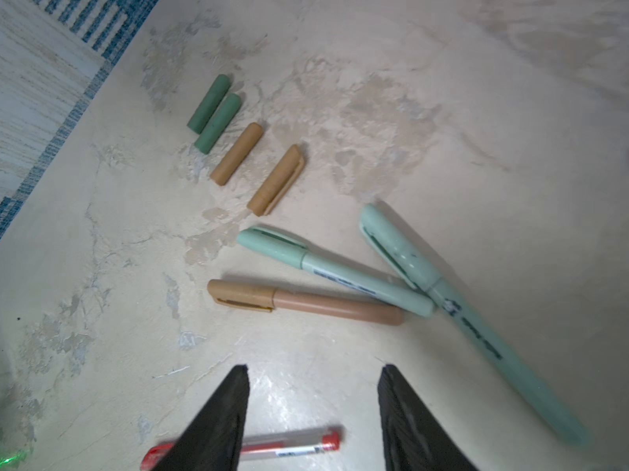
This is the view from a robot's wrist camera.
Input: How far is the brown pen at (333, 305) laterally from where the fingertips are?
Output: 1.3 centimeters right.
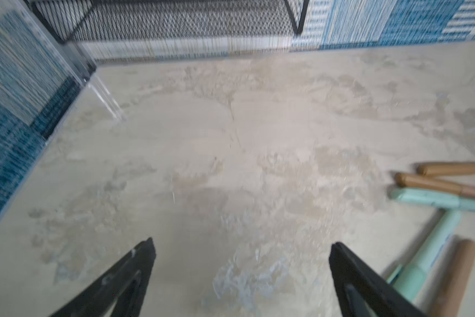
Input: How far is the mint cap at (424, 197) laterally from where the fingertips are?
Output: 18.8 centimeters right.
